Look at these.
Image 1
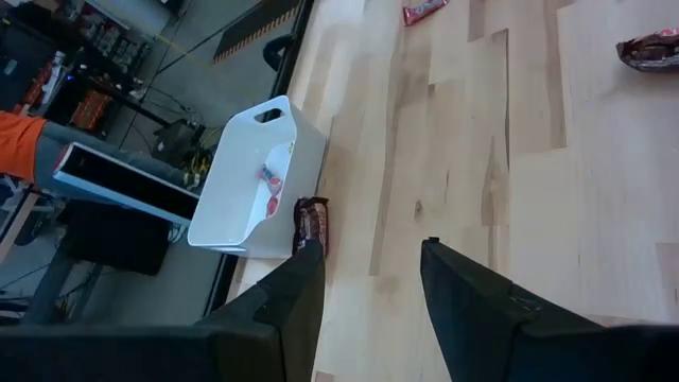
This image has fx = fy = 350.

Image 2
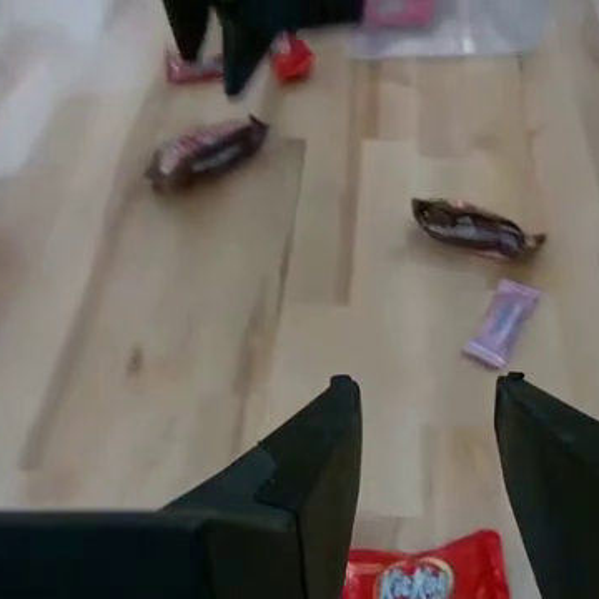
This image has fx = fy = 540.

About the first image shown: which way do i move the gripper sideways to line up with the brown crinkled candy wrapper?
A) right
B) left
A)

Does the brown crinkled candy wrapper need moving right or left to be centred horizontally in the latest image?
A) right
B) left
B)

